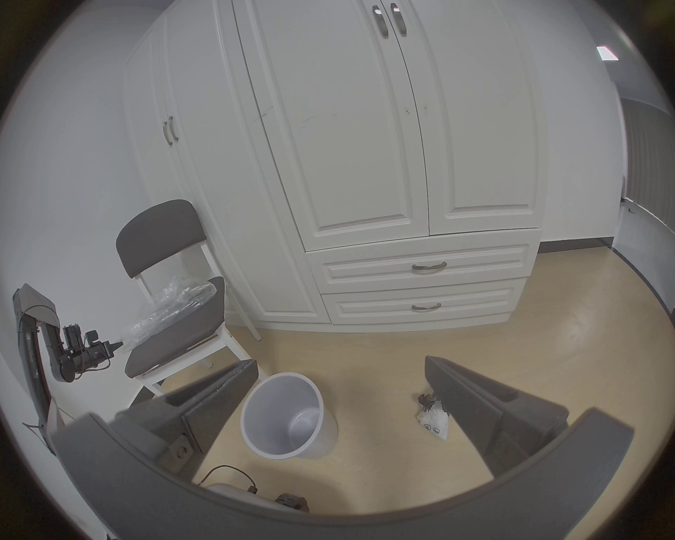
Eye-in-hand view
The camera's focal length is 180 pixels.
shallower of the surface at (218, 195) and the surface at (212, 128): surface at (212, 128)
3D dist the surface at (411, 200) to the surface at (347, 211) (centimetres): 17.8
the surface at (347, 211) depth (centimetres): 50.8
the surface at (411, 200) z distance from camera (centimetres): 45.7
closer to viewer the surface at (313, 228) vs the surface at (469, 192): surface at (469, 192)
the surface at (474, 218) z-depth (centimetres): 43.5
